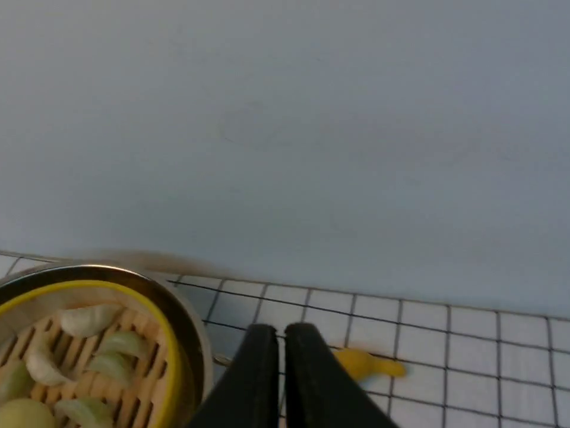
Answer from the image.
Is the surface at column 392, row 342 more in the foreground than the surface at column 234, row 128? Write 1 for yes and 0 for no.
0
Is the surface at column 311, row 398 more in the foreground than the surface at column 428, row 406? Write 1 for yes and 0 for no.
1
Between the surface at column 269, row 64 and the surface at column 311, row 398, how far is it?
0.325 metres
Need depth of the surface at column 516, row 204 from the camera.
0.435 metres
